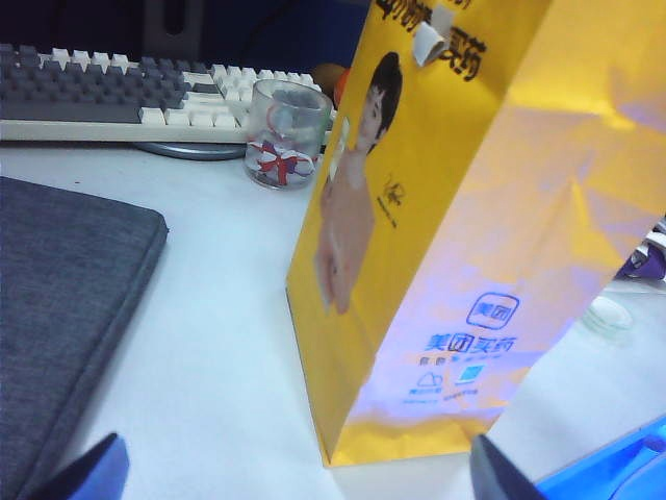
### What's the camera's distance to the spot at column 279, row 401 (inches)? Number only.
11.0

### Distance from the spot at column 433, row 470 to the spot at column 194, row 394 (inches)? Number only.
5.6

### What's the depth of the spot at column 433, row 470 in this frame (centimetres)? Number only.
26.7

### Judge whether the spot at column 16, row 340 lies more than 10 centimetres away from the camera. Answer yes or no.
Yes.

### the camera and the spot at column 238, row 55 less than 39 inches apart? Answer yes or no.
Yes.

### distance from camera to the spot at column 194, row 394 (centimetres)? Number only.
27.1

